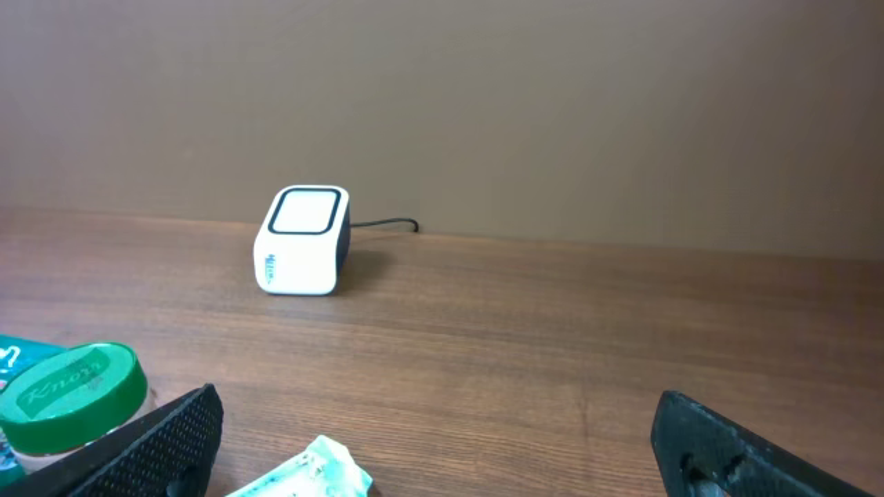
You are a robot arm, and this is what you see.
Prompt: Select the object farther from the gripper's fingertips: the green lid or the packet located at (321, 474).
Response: The green lid

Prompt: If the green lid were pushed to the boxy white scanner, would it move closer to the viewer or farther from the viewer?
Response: Farther

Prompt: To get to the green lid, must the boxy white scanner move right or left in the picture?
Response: Left

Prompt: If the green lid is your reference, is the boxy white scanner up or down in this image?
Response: Up

